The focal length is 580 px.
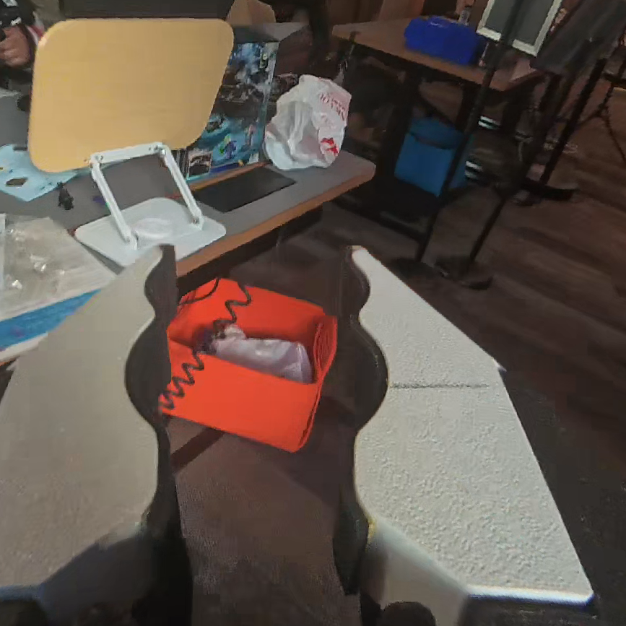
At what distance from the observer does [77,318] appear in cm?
10.3

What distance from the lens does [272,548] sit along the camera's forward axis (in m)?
1.309

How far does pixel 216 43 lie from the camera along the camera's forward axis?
92.6 centimetres

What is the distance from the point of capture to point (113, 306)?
0.351 ft

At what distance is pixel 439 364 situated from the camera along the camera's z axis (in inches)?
3.86

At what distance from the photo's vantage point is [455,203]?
322.2 cm

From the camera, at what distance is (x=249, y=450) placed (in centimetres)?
151.6

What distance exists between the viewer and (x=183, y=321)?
1.503 m

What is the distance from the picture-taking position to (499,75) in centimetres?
228.2
